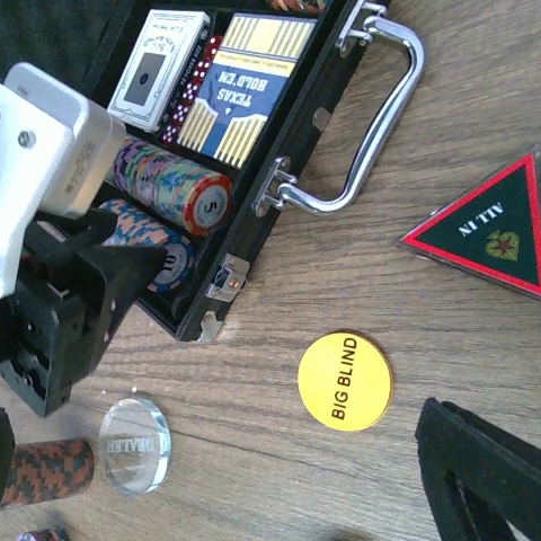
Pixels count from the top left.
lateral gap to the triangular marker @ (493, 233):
4.6 inches to the right
